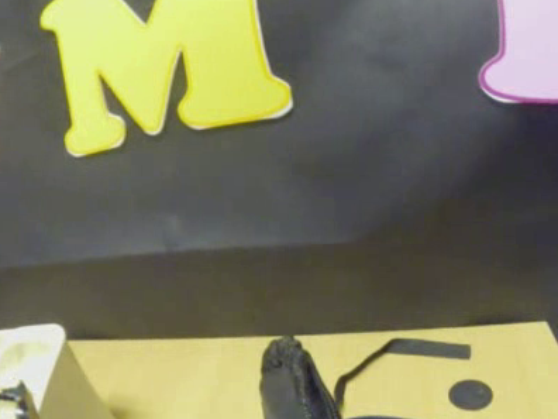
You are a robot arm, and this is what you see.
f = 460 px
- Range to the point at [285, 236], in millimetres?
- 614 millimetres
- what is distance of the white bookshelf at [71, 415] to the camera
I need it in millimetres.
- 446 millimetres
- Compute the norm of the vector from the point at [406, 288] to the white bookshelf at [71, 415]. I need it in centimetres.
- 47 centimetres
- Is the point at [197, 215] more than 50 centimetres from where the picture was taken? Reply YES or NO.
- YES
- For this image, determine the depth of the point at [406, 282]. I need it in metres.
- 0.61 metres
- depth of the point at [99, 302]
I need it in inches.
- 30 inches
